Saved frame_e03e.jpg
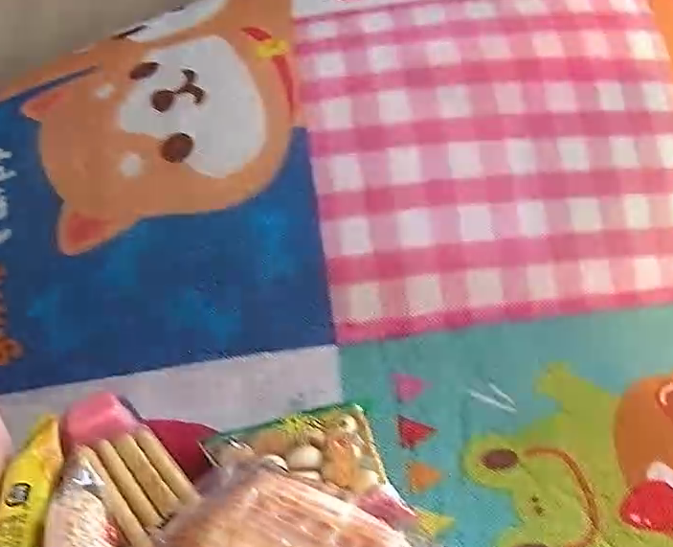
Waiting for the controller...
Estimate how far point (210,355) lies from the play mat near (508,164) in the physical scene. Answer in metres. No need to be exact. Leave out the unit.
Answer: 0.17
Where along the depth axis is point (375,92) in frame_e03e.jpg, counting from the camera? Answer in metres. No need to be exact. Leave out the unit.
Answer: 0.35
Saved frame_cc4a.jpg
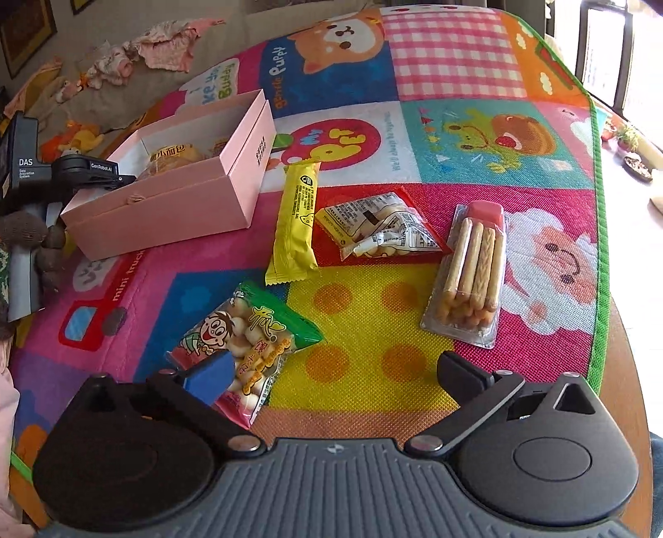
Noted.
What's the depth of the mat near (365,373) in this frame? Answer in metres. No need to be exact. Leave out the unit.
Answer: 0.16
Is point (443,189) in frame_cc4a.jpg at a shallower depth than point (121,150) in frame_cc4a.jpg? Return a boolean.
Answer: True
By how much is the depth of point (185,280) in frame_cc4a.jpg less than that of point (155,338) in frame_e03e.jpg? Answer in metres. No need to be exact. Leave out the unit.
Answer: 0.11
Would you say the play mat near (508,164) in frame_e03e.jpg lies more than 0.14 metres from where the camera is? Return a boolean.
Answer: True
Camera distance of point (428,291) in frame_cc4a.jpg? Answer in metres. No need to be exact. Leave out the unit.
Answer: 0.18
